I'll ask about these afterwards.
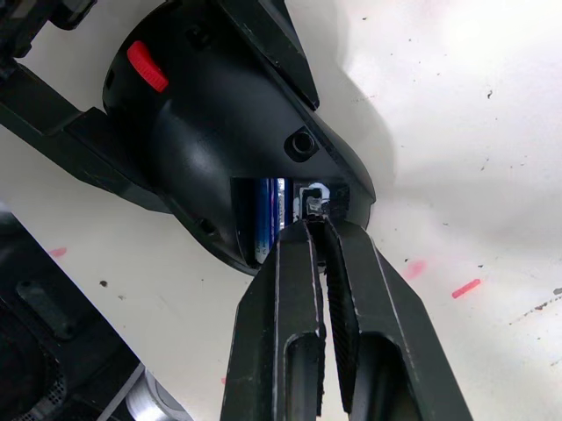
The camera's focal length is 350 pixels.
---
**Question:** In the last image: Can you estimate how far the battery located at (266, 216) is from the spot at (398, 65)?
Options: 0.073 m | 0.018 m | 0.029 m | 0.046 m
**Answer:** 0.073 m

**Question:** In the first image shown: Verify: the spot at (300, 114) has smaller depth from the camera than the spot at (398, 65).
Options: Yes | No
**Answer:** Yes

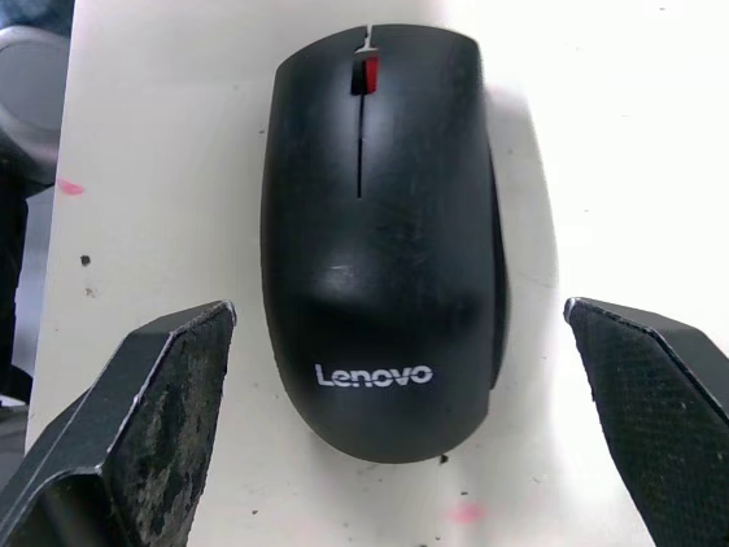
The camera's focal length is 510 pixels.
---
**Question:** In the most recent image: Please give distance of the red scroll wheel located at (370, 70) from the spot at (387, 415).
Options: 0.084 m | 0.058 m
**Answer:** 0.084 m

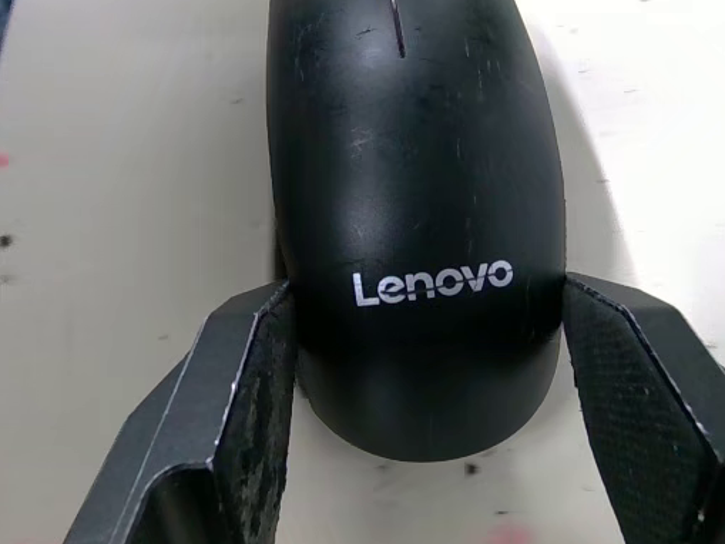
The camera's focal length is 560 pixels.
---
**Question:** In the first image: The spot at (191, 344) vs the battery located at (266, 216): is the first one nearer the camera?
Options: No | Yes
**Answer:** No

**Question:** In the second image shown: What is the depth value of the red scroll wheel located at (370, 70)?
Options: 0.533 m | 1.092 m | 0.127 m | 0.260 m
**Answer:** 0.127 m

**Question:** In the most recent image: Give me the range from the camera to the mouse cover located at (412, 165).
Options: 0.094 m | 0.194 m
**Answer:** 0.094 m

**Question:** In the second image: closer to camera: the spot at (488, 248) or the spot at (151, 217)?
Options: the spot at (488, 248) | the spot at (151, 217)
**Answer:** the spot at (488, 248)

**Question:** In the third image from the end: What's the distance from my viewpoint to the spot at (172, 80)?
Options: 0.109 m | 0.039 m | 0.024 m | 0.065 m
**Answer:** 0.109 m

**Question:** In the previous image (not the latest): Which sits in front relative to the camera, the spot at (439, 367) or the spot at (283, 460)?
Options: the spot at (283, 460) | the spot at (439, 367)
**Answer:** the spot at (439, 367)

